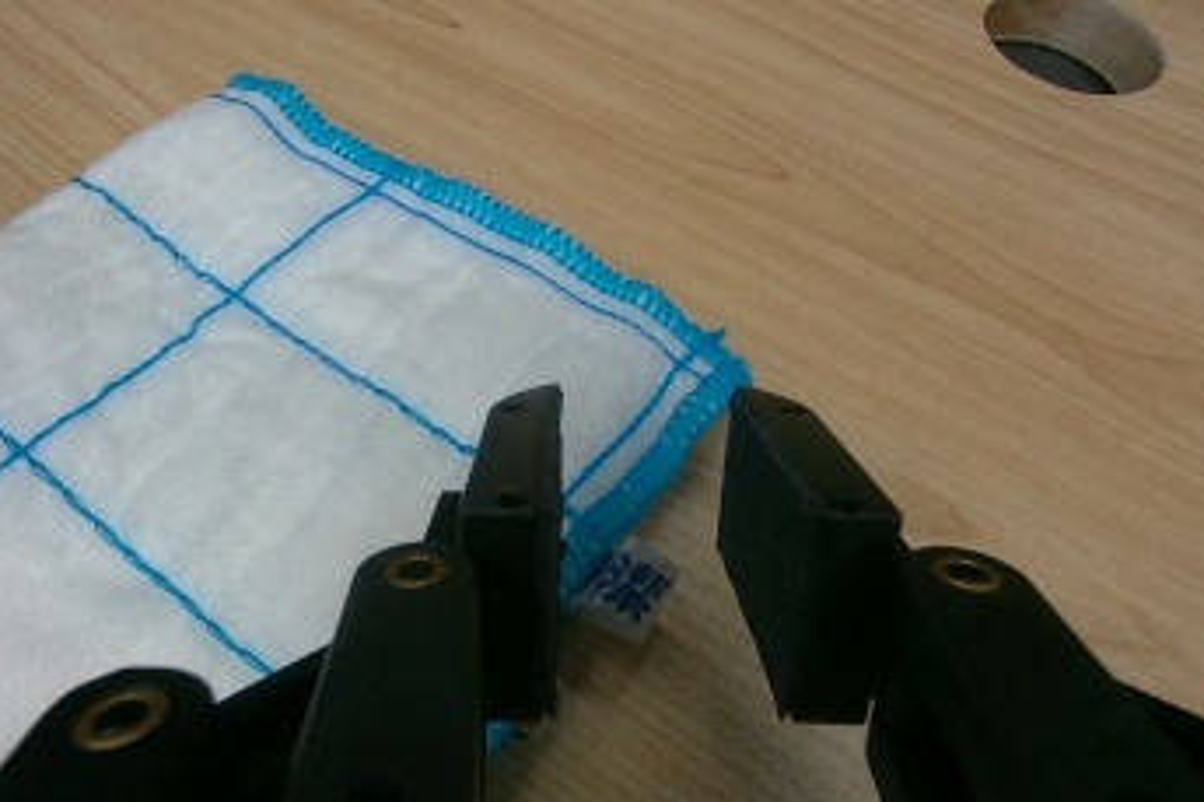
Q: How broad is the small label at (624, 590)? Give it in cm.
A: 1.2
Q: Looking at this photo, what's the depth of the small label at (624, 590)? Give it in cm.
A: 12.5
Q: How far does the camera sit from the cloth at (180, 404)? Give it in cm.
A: 14.2
